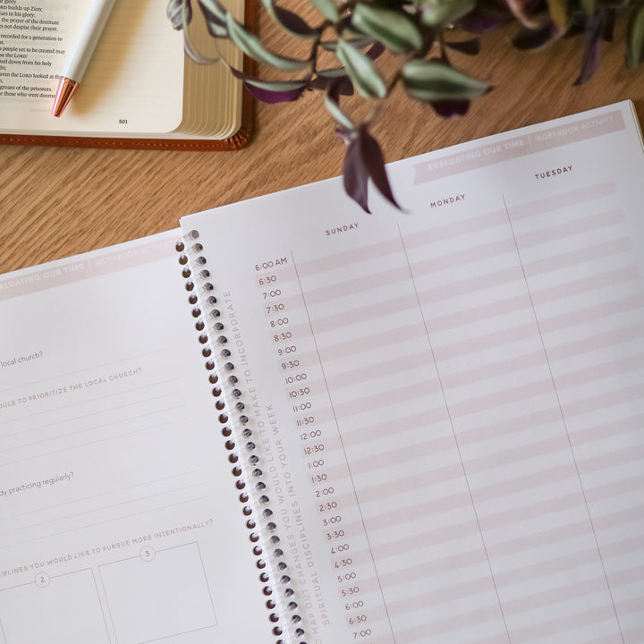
Compute the norm of the vector from the green leaf at [259, 49] to the purple leaf at [365, 168].
=> About 0.068 m
The green leaf at [259, 49] length?
=> About 0.036 m
What's your best estimate of how long the purple leaf at [365, 168] is?
=> About 0.037 m
